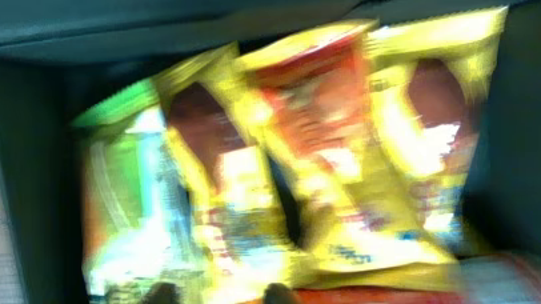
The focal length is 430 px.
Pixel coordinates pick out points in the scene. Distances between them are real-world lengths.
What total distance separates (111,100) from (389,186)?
11.6cm

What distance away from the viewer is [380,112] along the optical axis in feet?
0.597

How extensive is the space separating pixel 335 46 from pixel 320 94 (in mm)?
19

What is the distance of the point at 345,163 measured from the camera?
17.4cm

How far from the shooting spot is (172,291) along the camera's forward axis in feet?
0.278

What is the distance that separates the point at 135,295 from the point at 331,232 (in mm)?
80

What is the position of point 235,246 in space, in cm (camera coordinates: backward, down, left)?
(-17.4, 3.8, 1.5)

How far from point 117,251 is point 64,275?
0.023m

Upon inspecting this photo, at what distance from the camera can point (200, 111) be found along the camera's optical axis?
0.548 feet

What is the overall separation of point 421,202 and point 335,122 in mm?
52

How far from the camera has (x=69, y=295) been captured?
158 mm

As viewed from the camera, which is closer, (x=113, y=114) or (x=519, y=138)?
(x=113, y=114)

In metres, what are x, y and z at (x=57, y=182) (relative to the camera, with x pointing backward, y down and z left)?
(-0.163, 0.012, 0.084)

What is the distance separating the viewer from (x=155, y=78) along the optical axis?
0.169 meters

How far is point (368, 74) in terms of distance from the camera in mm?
174

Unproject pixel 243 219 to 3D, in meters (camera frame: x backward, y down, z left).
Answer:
(-0.174, 0.027, 0.011)

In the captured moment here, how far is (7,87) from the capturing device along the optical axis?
0.433ft

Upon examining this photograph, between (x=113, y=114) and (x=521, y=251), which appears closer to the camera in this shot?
(x=113, y=114)

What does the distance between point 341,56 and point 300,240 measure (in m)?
0.077

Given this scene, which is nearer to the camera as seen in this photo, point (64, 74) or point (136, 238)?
point (136, 238)

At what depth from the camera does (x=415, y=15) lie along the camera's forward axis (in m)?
0.164
